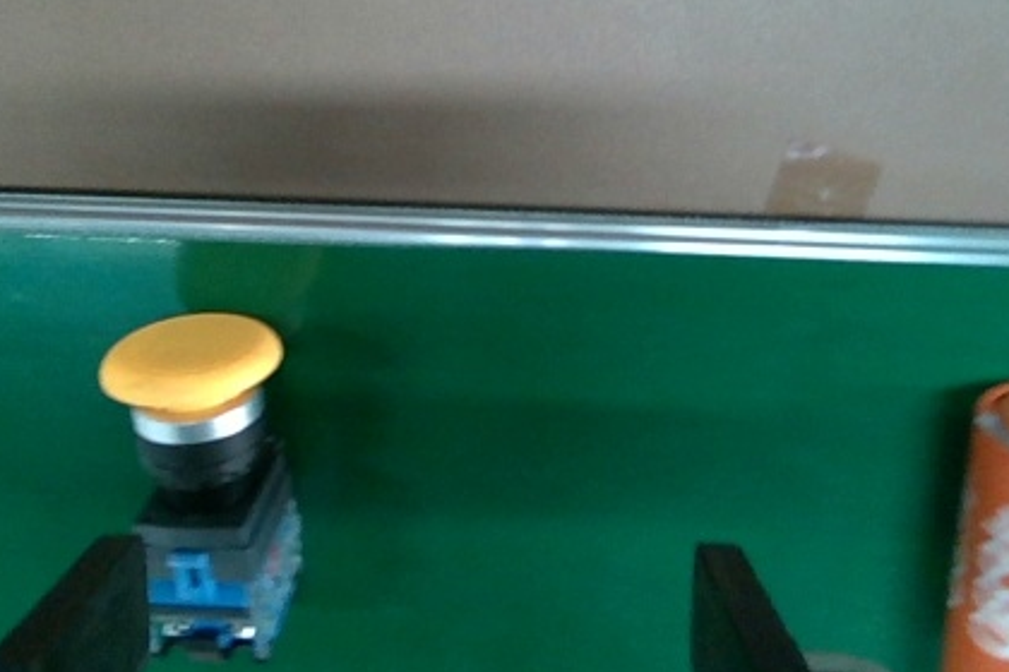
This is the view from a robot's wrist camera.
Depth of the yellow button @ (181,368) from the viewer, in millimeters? The depth is 206 millimeters.
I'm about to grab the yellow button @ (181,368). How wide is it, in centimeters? About 3.9 centimeters across.
